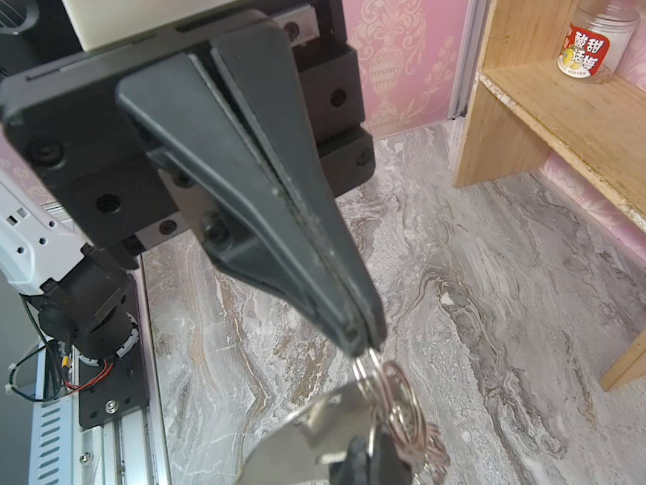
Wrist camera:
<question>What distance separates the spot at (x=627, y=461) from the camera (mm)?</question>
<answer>~428 mm</answer>
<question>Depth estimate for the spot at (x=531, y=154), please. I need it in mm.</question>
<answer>~730 mm</answer>
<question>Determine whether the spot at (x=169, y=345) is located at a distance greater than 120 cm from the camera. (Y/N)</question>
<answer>N</answer>
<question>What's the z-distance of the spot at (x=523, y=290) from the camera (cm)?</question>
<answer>~58.1 cm</answer>
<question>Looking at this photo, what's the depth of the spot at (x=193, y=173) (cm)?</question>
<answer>~9.8 cm</answer>
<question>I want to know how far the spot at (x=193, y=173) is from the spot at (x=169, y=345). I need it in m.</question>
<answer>~0.514 m</answer>
